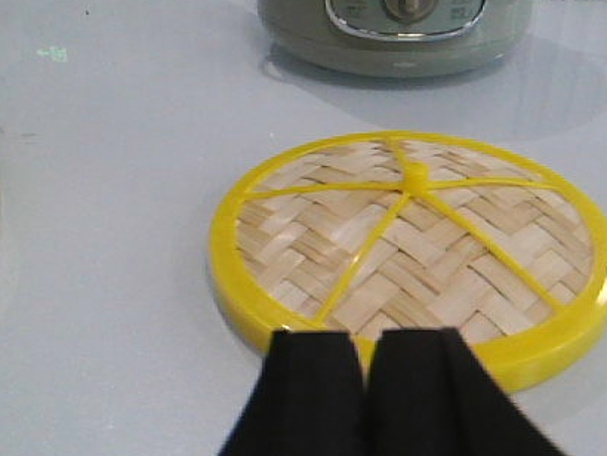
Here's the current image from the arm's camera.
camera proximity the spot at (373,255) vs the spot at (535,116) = the spot at (373,255)
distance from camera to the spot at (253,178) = 438 mm
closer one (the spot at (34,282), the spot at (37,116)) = the spot at (34,282)
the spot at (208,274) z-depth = 396 mm
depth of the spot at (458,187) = 393 mm
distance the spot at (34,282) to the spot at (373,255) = 178 mm
